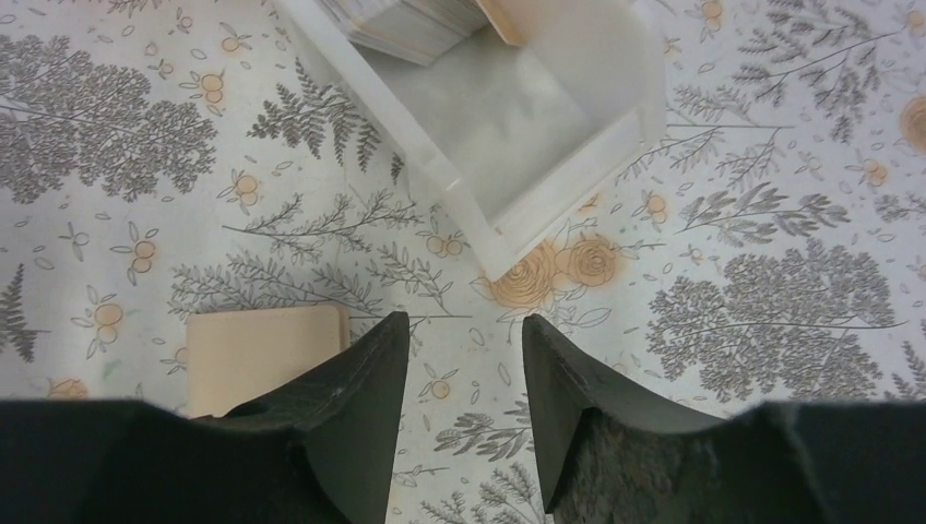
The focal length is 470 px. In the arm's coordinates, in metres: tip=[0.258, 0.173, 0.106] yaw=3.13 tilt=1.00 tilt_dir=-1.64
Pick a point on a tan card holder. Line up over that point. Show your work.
Tan card holder: at (256, 348)
Spot straight below the gripper: (450, 324)
Error right in the image ~ -0.095 m
Error up in the image ~ -0.010 m
Image right, in the arm's axes = (cos(yaw), sin(yaw)) = (cos(3.13), sin(3.13)) = (-1.000, 0.012)
Image up, in the arm's axes = (-sin(yaw), cos(yaw)) = (-0.012, -1.000)
Move = error right * image right + error up * image up = -0.095 * (-1.000, 0.012) + (-0.010) * (-0.012, -1.000) = (0.095, 0.009) m
Target = tip + move = (0.258, 0.173) + (0.095, 0.009) = (0.353, 0.182) m
Distance to move = sqrt(0.095**2 + 0.009**2) = 0.095 m
Lined up to begin with (within 0.02 m)? 0.095 >= 0.02, so no
